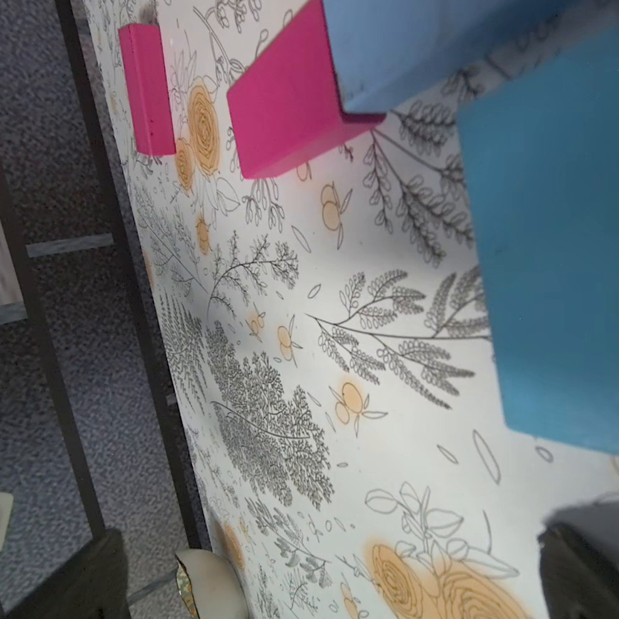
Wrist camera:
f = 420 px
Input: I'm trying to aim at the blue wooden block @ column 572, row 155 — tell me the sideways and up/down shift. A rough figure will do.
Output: Jog 37 millimetres to the right and 79 millimetres up.
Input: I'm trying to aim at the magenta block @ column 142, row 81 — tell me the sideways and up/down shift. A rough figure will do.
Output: Jog 105 millimetres to the left and 90 millimetres up.
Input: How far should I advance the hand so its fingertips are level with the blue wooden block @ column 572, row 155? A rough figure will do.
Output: 7 millimetres along the approach axis.
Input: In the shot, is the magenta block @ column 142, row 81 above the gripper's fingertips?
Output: Yes.
